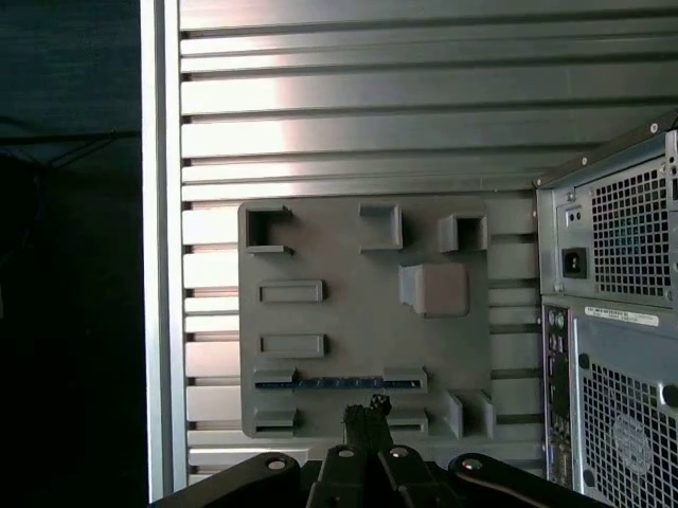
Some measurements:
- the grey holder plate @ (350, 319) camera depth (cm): 36.7
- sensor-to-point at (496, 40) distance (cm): 37.6
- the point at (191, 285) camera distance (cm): 38.1
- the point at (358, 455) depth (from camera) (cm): 11.4
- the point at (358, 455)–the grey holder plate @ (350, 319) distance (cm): 25.3
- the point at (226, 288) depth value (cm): 38.1
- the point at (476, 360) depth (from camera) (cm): 36.4
